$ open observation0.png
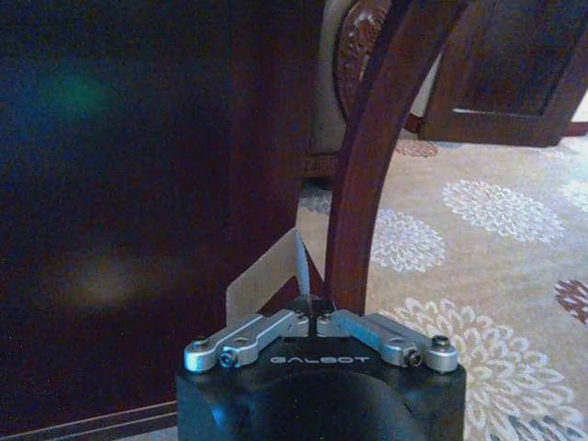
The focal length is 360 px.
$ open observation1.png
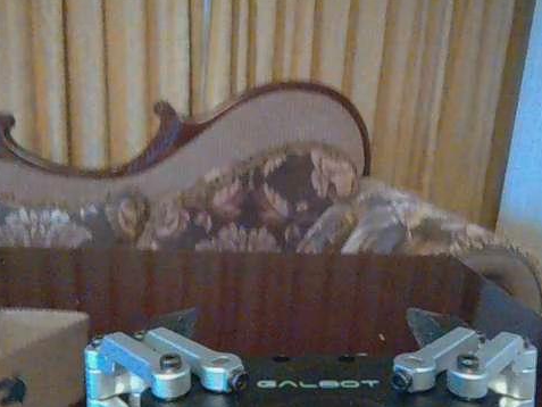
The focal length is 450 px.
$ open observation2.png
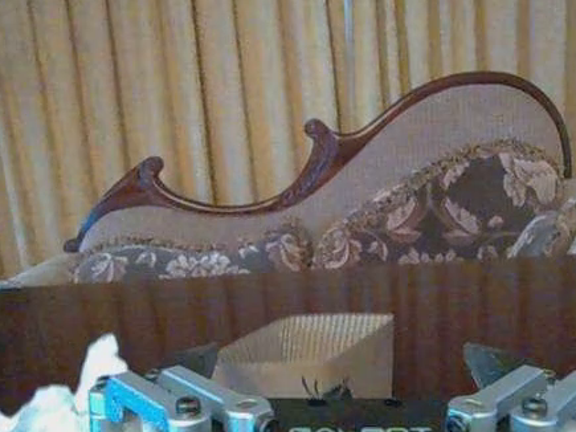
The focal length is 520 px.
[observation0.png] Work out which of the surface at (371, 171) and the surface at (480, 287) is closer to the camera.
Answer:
surface at (371, 171)
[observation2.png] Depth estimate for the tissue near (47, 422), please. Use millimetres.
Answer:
250
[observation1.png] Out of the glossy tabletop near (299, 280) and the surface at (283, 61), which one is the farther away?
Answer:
surface at (283, 61)
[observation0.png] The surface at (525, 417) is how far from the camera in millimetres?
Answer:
697
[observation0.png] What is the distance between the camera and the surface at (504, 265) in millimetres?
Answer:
1098
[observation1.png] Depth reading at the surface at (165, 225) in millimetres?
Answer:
1452
